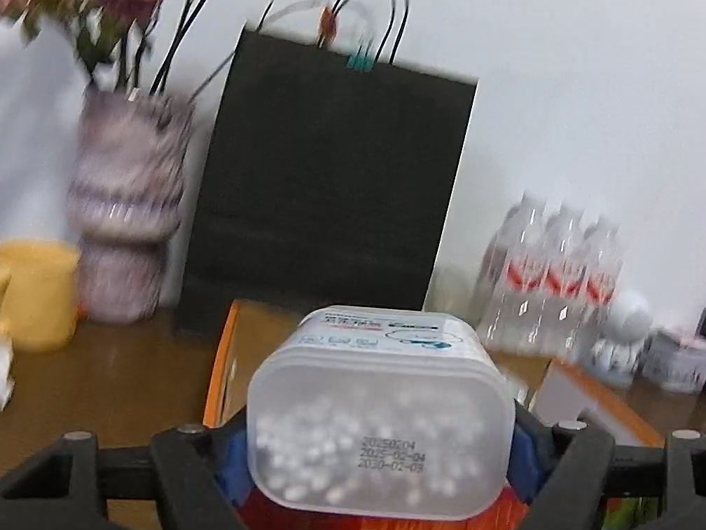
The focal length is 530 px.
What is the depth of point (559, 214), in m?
0.679
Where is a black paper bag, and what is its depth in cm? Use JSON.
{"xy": [331, 184], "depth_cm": 52.2}
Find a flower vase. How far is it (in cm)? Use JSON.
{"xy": [128, 205], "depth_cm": 47.4}
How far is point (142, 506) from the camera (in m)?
0.270
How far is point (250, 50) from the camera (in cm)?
47.9
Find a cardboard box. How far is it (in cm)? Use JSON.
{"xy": [223, 366], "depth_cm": 33.1}
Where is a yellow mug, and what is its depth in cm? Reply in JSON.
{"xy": [26, 292], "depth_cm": 38.3}
